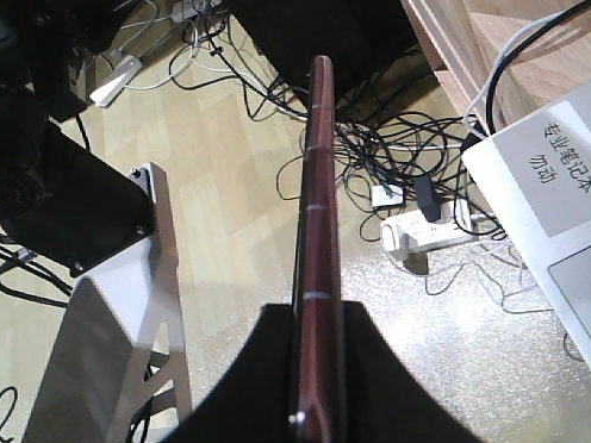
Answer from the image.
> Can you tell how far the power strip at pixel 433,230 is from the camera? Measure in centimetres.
approximately 124.4 cm
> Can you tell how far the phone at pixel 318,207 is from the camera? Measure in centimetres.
approximately 13.1 cm
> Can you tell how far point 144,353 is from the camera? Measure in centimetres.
approximately 46.9 cm
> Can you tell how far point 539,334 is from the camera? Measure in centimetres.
approximately 107.6 cm
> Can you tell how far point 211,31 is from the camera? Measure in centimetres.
approximately 195.5 cm
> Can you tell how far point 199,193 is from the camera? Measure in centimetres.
approximately 161.9 cm
